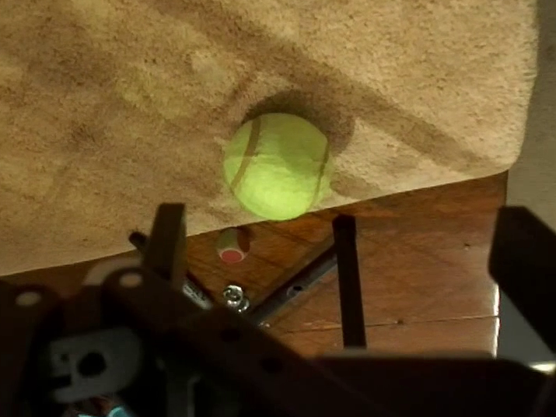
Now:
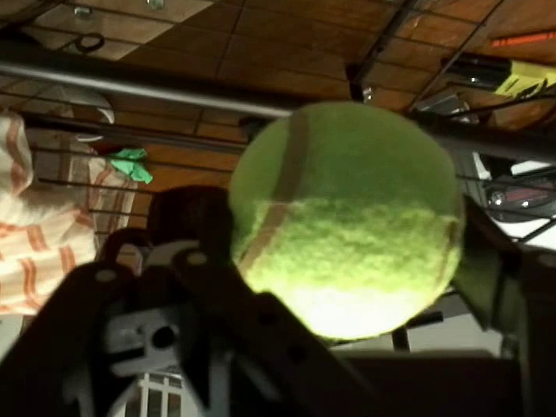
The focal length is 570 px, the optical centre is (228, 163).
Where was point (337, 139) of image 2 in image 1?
moved
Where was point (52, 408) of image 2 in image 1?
on the gripper
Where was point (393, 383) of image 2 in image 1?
on the gripper
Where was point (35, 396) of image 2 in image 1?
on the gripper
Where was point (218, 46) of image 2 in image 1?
hidden
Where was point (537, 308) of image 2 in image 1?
on the gripper
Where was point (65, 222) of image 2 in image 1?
out of view
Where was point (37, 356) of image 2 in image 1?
on the gripper
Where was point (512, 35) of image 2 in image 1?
hidden
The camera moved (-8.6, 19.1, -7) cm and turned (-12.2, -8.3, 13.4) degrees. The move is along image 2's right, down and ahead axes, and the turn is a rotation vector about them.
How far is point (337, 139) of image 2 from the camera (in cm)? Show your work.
In image 1: it moved, so can't triangulate
Depth ≈ 13.6 cm
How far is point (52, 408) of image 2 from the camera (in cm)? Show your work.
In image 1: it moves with the camera, so can't triangulate
Depth ≈ 8.2 cm
